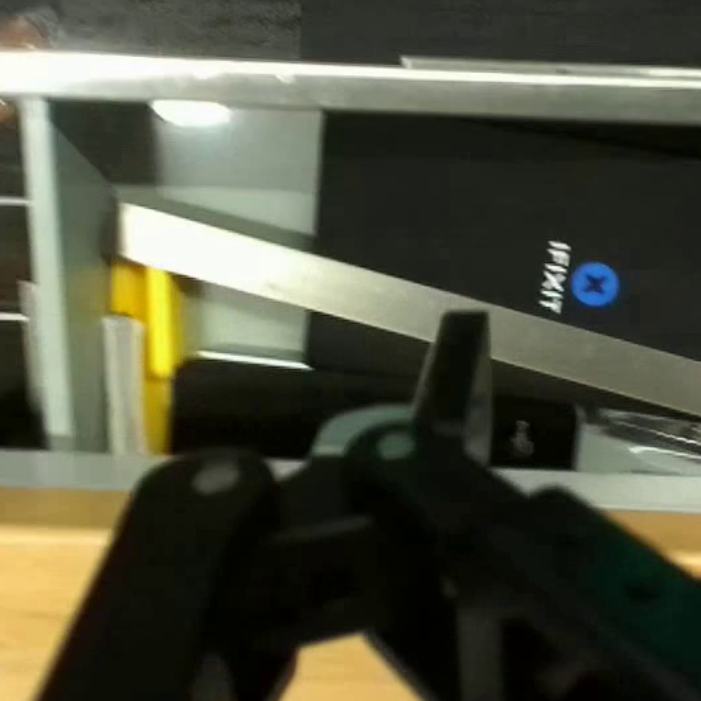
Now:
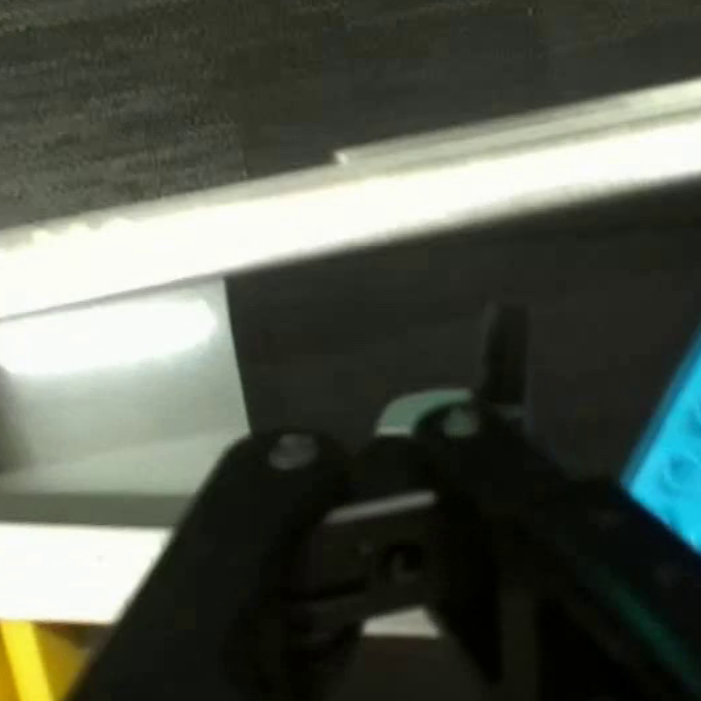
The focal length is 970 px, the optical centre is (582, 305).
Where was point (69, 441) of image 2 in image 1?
[201, 176]
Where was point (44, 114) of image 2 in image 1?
out of view
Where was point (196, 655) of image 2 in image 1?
on the gripper
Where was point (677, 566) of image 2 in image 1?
on the gripper
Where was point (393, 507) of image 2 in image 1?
on the gripper
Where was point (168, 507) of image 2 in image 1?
[252, 231]
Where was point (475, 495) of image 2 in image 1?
on the gripper
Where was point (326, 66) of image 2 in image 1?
out of view
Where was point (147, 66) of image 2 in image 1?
out of view
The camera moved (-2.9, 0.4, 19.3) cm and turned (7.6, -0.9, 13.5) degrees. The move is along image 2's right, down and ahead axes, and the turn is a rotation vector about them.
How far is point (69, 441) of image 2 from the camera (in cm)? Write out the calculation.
Match in image 1: (201, 176)
Lens distortion: small
Without the rotation = (201, 176) rotated by (-7.6, 0.9, -13.5) degrees = (215, 394)
Disparity in x = 215 - 69 = 146 px
Pixels from centre = 215 - 582 = -367 px
Depth = (focal length × move right - pixels from centre × move ahead) / disparity = (970 × (-2.9) - (-367) × 19.3) / 146 = (-2813 - (-7083.1)) / 146 = 4270.1 / 146 = 29.2 cm
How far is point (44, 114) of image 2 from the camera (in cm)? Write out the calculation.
Match in image 1: out of view, so can't triangulate
Estimated depth ≈ 106.1 cm
